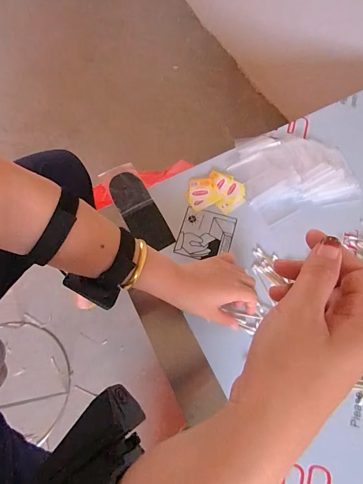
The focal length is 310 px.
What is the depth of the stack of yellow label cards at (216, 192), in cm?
55.7
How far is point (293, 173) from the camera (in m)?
0.561
